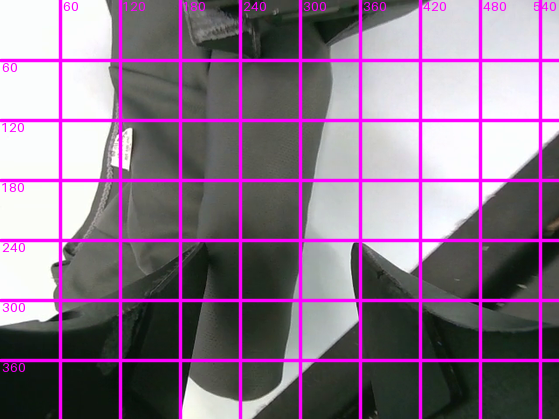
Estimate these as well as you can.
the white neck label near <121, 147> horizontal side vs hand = left
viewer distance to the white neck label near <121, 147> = 21 centimetres
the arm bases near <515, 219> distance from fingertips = 13 centimetres
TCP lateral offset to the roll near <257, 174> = left by 1 centimetre
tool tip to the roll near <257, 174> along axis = 3 centimetres
